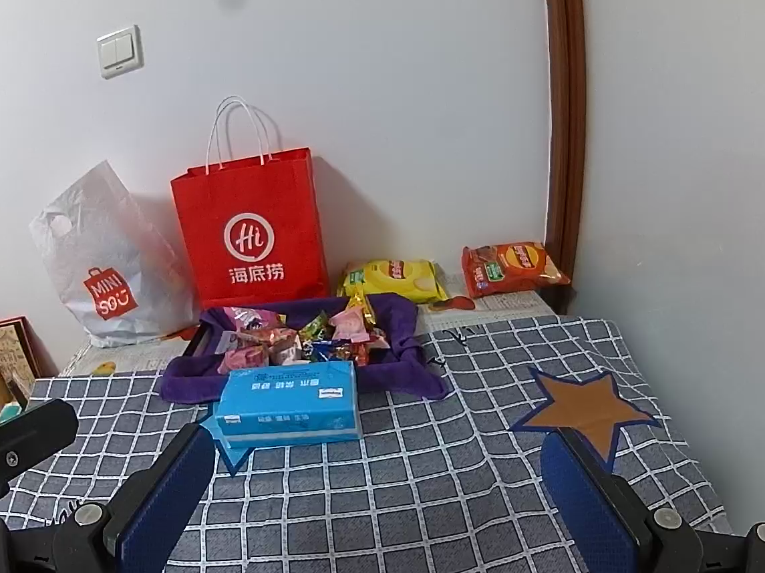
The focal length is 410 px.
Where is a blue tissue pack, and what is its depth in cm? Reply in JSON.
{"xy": [290, 401], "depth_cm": 43.0}
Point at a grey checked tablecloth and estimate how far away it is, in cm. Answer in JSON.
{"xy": [437, 493], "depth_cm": 36.9}
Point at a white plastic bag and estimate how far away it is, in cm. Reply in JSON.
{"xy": [109, 260], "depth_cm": 57.3}
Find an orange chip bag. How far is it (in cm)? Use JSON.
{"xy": [511, 267], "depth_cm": 73.8}
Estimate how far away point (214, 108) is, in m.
0.608
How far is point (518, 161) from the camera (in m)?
0.722
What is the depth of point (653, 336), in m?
0.533
